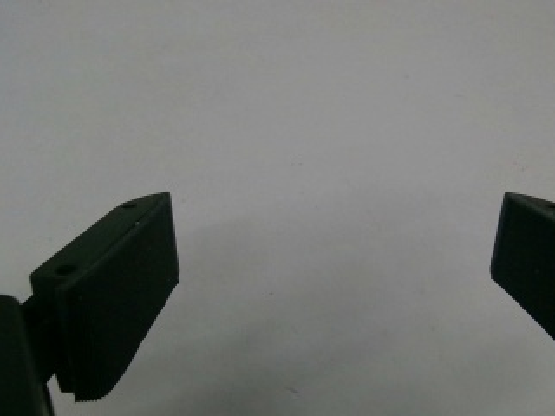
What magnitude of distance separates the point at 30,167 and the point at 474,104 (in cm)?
22.5

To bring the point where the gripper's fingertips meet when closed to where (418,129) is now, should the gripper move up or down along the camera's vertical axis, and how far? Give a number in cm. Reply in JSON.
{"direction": "up", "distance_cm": 4.4}

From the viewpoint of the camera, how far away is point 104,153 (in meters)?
0.18

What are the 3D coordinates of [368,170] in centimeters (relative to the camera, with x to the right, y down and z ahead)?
(4.4, -1.8, 17.8)

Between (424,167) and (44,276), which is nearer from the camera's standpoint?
(44,276)

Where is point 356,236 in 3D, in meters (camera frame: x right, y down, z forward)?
(0.034, 0.012, 0.159)

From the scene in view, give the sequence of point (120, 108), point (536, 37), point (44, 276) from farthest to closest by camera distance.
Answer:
point (536, 37) > point (120, 108) > point (44, 276)

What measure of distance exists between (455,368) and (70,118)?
206 mm

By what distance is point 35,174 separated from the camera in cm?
17.7

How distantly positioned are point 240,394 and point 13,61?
214mm

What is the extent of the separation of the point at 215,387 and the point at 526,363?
0.11 metres

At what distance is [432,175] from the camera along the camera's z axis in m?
0.18

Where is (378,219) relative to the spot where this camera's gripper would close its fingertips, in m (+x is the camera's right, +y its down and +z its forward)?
(0.025, 0.003, 0.053)

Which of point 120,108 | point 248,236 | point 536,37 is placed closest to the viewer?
point 248,236

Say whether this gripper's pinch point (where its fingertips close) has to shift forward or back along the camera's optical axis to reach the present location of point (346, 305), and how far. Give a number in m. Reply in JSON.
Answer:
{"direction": "forward", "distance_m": 0.033}

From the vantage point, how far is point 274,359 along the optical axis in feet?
0.44

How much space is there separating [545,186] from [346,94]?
111mm

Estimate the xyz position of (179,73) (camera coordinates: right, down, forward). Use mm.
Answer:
(-54, -75, 214)

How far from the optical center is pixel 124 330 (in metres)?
0.08

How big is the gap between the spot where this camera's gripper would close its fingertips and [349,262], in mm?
48

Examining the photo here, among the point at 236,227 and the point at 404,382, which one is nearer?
the point at 404,382

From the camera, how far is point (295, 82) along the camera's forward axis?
211 millimetres

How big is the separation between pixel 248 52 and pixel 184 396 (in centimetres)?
18.3

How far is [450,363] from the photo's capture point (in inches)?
5.18

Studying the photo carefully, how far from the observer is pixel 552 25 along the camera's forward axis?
24.5 cm

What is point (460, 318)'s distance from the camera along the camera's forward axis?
0.460ft

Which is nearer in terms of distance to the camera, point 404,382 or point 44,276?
point 44,276
